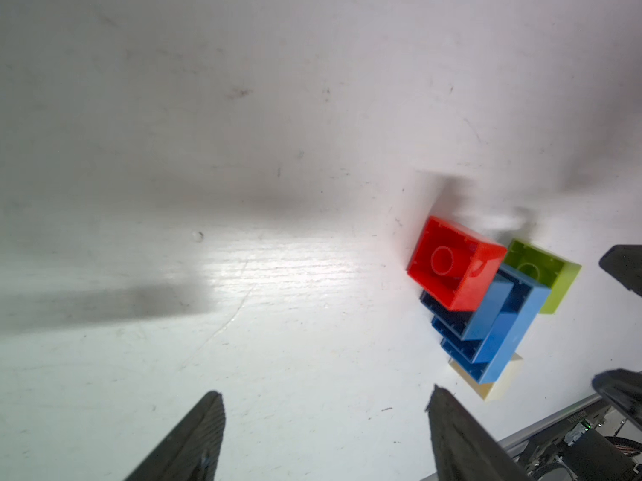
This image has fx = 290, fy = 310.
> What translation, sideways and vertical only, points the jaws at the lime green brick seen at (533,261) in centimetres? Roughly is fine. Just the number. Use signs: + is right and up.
[+12, +0]
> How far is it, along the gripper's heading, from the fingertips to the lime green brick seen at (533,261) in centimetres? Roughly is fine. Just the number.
8
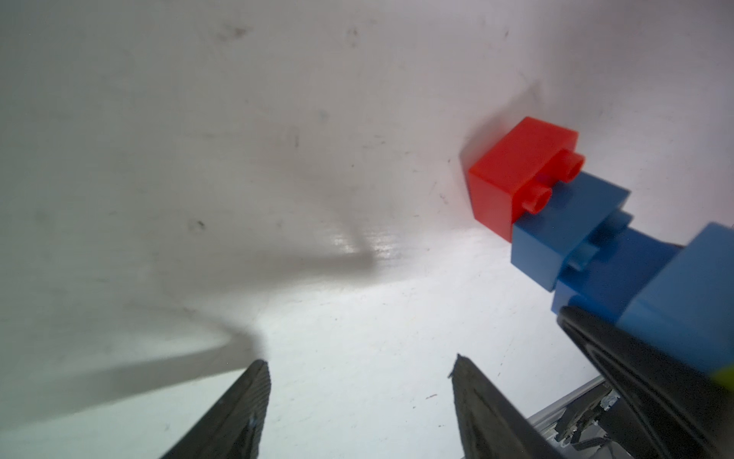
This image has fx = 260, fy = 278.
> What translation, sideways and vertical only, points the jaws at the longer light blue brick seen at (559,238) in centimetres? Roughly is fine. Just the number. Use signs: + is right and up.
[+7, +4]
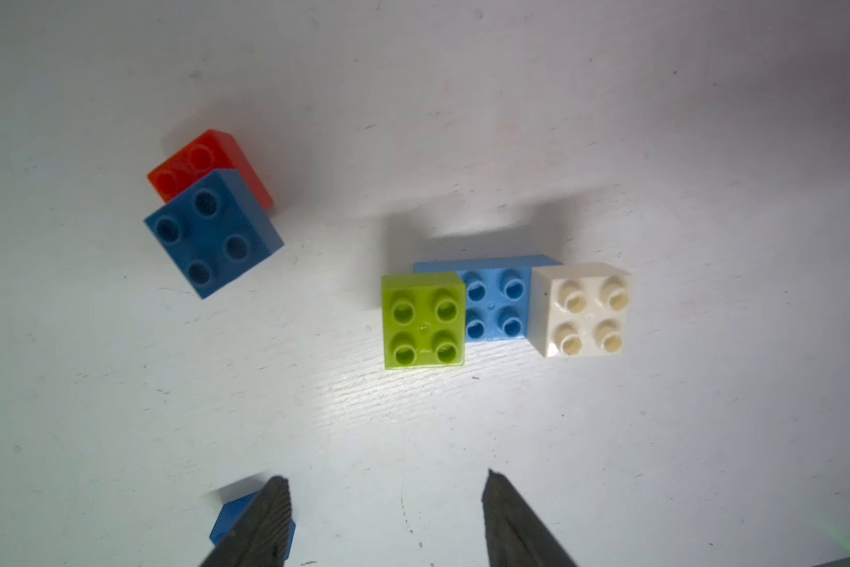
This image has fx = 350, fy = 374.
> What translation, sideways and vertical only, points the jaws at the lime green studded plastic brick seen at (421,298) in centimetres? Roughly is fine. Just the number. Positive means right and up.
[+1, +3]
